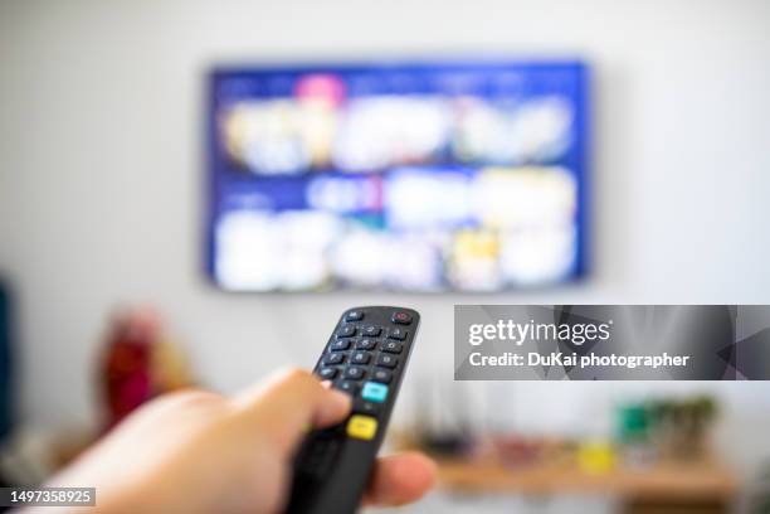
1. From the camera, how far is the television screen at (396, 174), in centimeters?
Depth: 383.2 cm.
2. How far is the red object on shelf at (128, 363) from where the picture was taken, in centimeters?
About 371.1 cm.
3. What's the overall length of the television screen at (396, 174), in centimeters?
117.8 cm or so.
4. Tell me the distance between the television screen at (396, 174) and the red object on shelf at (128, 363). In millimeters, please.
My estimate is 1017 mm.
